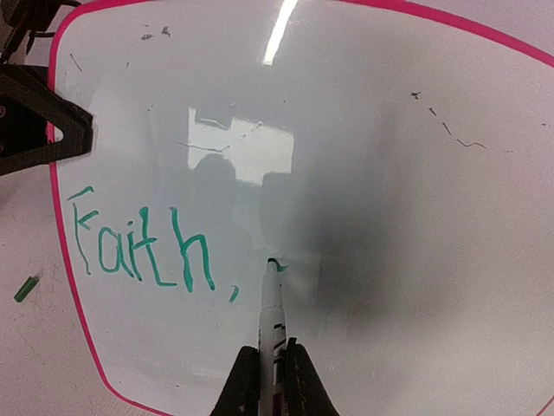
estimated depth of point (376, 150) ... 11.5 cm
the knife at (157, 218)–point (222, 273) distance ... Not in this picture
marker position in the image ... (272, 313)
